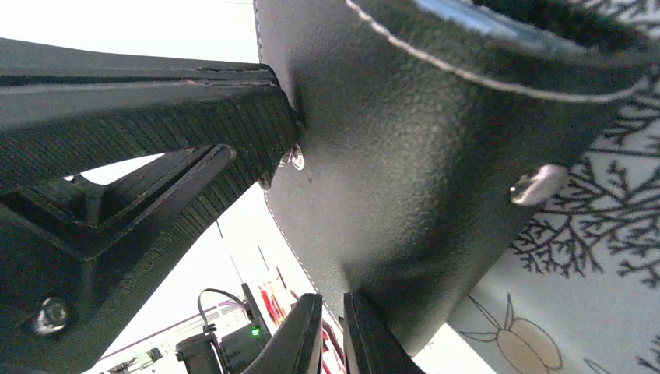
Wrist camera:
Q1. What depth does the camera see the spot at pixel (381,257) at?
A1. 0.070 meters

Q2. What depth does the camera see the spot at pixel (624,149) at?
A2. 0.039 meters

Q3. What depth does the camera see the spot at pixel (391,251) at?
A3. 0.066 meters

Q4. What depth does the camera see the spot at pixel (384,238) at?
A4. 0.065 meters

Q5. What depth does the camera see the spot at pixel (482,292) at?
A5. 0.068 meters

